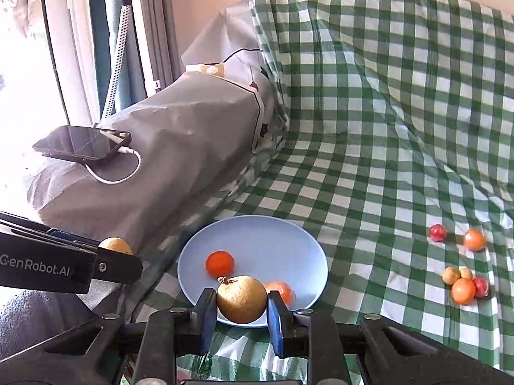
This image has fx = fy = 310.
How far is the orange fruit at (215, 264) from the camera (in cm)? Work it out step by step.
Real span ≈ 3.9 cm
Opposite edges: (205, 267), (234, 261)
Span in the image = √((234 - 205)² + (267 - 261)²) = 30 px
Depth = focal length · real span / span in the image = 310 · 3.9 / 30 = 40.3 cm
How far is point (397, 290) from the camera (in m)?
0.380
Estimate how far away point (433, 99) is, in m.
0.561
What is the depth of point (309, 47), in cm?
64.5
